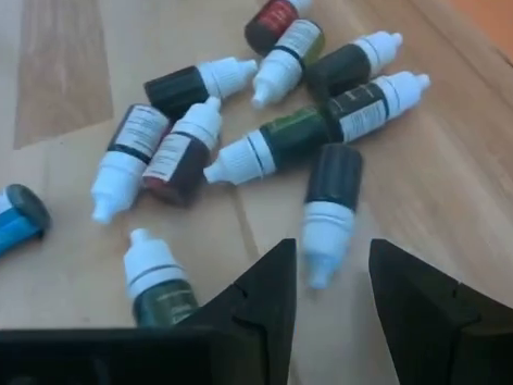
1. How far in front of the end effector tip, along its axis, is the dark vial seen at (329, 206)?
10 mm.
